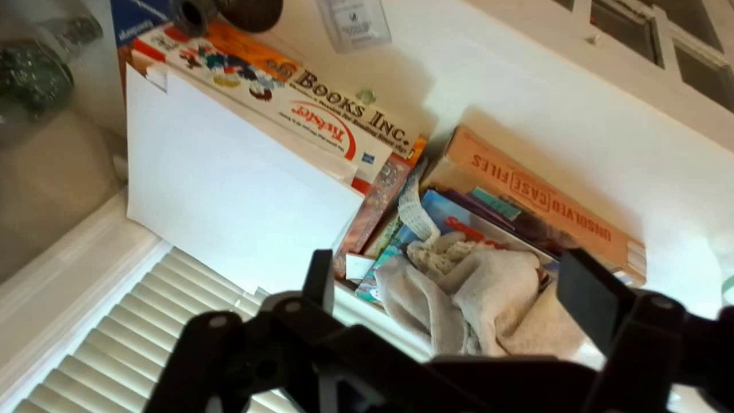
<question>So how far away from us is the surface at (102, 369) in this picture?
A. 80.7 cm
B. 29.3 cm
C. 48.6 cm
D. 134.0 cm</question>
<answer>C</answer>
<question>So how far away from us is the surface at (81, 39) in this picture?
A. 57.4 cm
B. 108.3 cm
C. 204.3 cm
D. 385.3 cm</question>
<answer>A</answer>
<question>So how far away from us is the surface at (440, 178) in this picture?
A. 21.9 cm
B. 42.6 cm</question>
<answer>B</answer>
